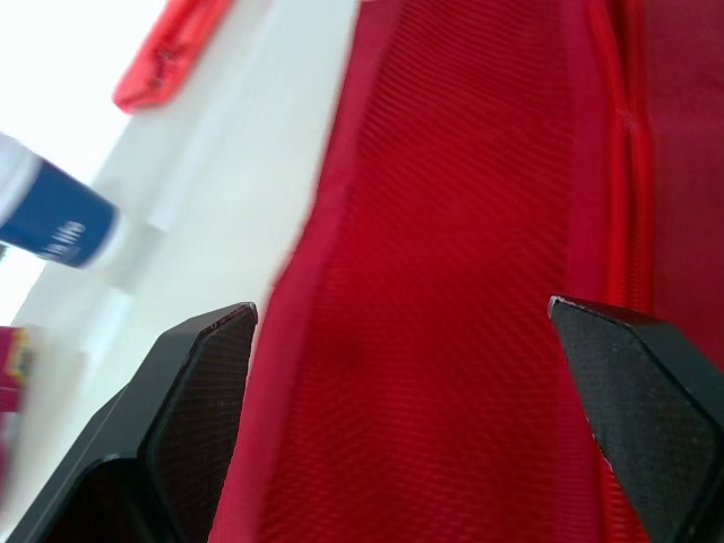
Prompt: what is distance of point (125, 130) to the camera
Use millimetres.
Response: roughly 490 millimetres

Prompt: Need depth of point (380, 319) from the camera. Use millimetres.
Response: roughly 143 millimetres

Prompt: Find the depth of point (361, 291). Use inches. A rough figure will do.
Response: roughly 6 inches

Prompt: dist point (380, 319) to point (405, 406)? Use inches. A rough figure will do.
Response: roughly 1 inch

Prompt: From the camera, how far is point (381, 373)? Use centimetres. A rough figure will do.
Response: roughly 13 centimetres

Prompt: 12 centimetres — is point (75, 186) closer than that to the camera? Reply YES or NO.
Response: NO

